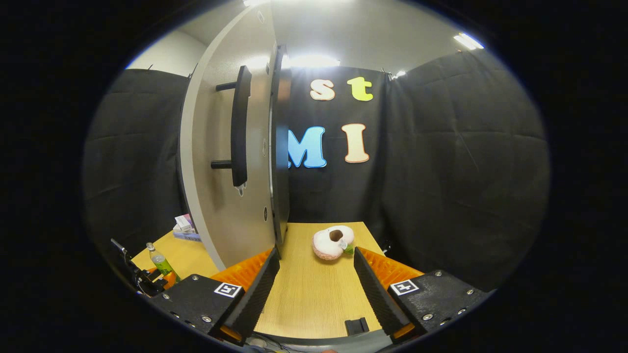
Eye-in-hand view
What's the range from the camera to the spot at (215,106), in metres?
0.124 m or so.
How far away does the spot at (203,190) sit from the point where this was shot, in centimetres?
Roughly 12.0 cm.
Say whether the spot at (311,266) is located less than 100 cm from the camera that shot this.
yes
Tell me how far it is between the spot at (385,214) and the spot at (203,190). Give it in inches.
About 39.4 in.
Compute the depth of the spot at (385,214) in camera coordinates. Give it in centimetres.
Around 91.3 cm.
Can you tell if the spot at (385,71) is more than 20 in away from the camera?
yes
